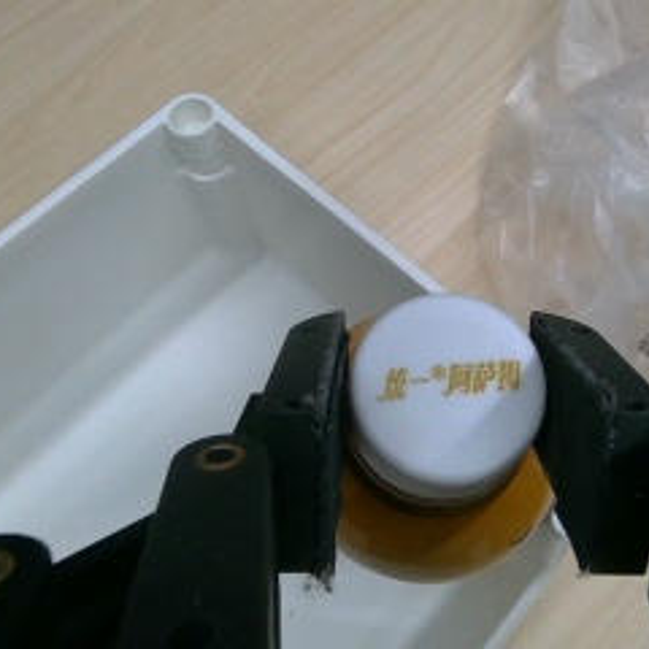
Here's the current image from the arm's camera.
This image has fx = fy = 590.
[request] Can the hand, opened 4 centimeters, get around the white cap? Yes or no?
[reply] yes
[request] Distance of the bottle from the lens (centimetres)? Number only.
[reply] 8.5
